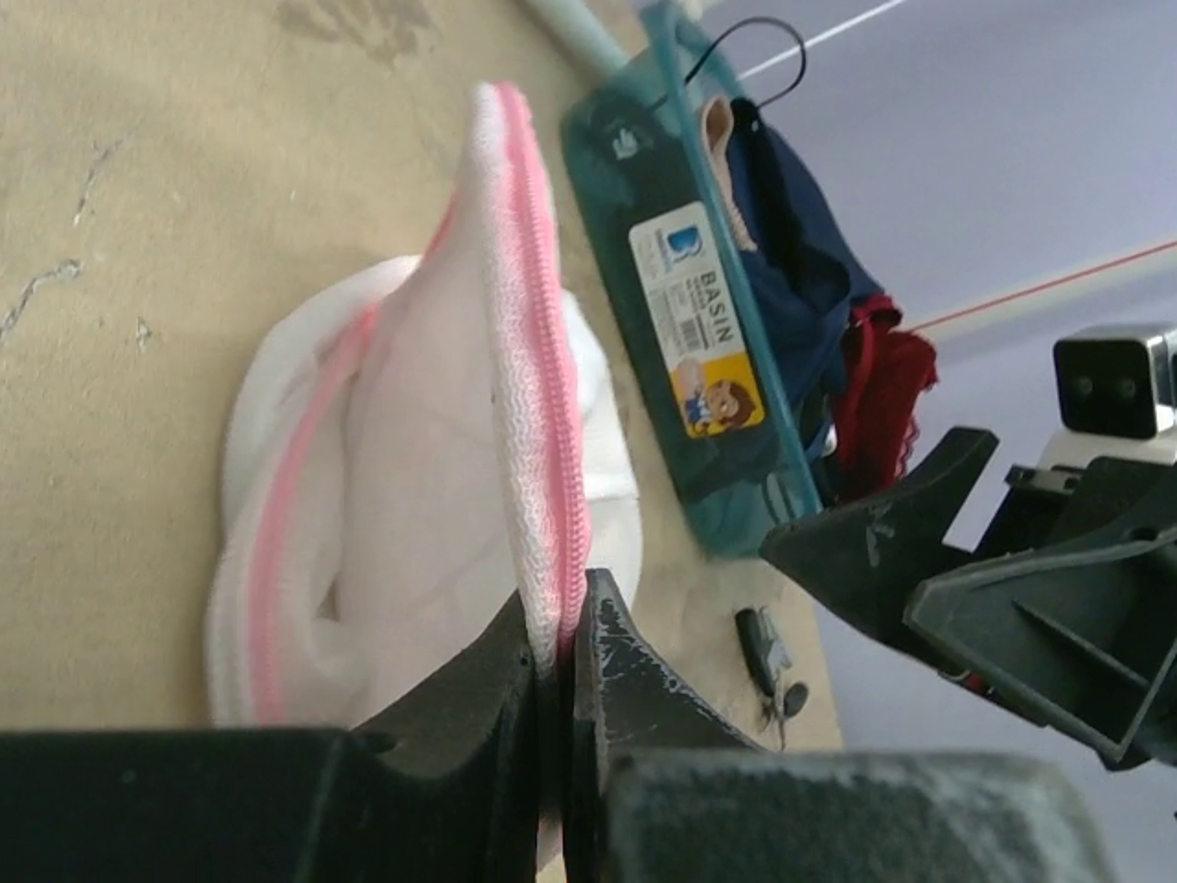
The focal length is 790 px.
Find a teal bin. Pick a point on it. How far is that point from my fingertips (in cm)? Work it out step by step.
Where the fingertips would meet: at (569, 583), depth ≈ 14.8 cm
Teal bin: at (650, 203), depth ≈ 43.7 cm
Forward = object depth - fingertip depth = 43.7 - 14.8 = 28.9 cm
Right of the fingertips ≈ 2.9 cm
Down from the fingertips ≈ -16.1 cm
Distance = √(forward² + right² + down²) = √(28.9² + 2.9² + (-16.1)²) = 33.2 cm
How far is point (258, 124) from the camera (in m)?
0.243
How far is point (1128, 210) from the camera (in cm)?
68.4
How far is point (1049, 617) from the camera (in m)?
0.232
